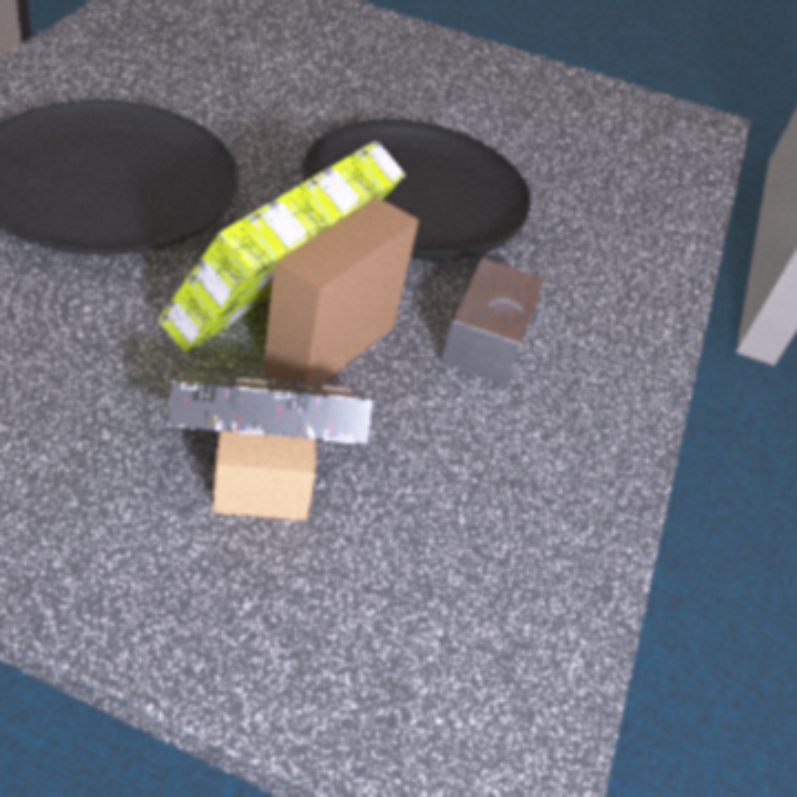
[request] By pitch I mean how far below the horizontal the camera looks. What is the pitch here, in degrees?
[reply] 45
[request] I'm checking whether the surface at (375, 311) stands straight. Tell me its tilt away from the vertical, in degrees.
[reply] 0
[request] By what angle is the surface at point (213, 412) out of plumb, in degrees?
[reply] 40
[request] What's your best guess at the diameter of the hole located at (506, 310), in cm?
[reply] 3
